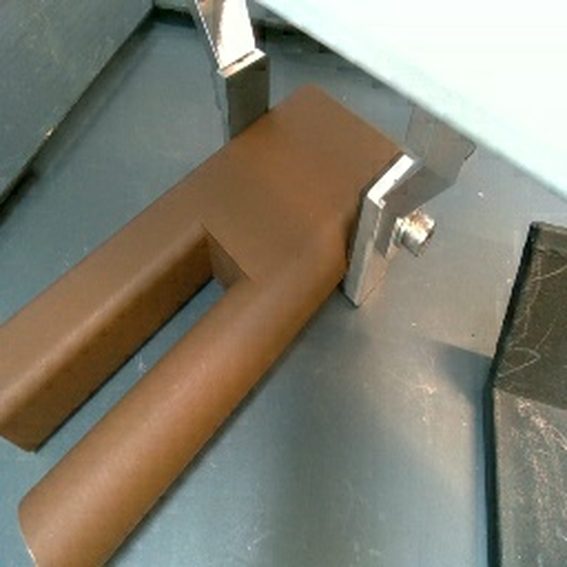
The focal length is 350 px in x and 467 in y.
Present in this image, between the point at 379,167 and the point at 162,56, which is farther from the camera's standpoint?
the point at 162,56

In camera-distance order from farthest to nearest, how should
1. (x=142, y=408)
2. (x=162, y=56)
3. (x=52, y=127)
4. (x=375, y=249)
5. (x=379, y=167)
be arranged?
(x=162, y=56) → (x=52, y=127) → (x=379, y=167) → (x=375, y=249) → (x=142, y=408)

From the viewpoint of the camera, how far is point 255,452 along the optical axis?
11.0 centimetres

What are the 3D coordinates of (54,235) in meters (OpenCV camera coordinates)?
(-0.098, -0.017, 0.152)

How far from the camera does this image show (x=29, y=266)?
144 mm

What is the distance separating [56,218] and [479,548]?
0.186 meters

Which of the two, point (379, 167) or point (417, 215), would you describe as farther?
point (379, 167)

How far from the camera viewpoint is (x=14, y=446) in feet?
0.368

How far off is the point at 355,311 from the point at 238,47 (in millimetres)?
99

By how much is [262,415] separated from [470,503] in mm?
66

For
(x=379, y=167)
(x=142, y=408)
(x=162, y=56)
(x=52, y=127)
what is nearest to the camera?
(x=142, y=408)

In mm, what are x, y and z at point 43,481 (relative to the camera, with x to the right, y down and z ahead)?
(-60, 38, 88)

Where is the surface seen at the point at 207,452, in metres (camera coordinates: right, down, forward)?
(-0.022, 0.040, 0.110)

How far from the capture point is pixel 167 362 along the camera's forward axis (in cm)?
11.3

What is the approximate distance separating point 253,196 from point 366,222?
4.8 cm

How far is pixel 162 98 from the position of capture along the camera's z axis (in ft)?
0.642

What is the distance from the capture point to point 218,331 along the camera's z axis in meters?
0.116

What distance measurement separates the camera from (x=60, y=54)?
17.9cm

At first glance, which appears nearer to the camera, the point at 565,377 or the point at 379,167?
the point at 565,377

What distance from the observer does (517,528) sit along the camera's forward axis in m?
0.093

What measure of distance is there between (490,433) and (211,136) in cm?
15.5

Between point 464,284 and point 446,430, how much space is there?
0.048 m

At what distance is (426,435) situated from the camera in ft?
0.366
